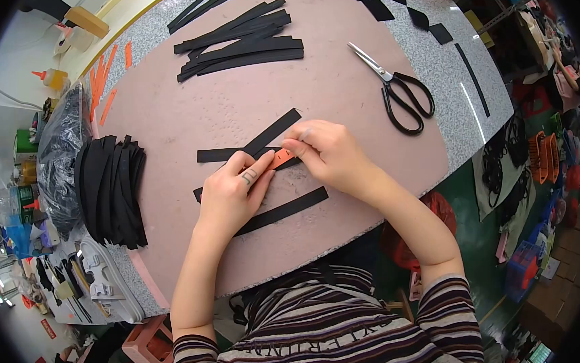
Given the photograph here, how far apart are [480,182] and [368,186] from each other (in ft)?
5.058

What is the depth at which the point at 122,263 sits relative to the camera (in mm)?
341

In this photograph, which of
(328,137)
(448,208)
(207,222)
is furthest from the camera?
(448,208)

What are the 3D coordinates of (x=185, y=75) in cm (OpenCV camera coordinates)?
(-19.0, -19.3, 30.6)

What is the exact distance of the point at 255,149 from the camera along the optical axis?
1.053ft

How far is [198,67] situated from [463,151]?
1.797 ft

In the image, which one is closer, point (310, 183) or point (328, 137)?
point (328, 137)

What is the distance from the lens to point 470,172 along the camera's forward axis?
1.057m

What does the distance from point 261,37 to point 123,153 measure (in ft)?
1.069

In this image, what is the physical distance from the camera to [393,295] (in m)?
1.114

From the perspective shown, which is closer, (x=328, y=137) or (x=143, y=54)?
(x=328, y=137)

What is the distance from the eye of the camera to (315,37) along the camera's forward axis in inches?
11.93

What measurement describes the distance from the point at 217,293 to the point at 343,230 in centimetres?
26.9

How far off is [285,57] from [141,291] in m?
0.585

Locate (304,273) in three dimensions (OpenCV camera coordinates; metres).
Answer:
(0.029, 0.190, 0.398)

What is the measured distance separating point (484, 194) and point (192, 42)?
1892mm

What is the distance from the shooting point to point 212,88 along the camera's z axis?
1.030ft

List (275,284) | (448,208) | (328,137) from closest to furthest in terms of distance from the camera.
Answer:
1. (328,137)
2. (275,284)
3. (448,208)

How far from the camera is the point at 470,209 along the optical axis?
1.086m

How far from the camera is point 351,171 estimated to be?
238mm

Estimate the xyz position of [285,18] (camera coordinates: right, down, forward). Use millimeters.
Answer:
(-8, -290, 287)

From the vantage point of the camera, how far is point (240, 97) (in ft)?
1.038

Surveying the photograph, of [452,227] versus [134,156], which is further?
[452,227]
